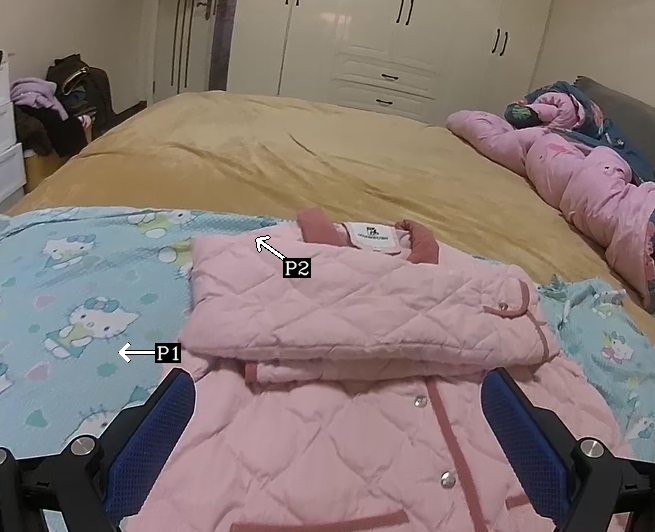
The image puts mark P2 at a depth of 45.9 centimeters.
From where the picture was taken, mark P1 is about 34.8 centimeters away.
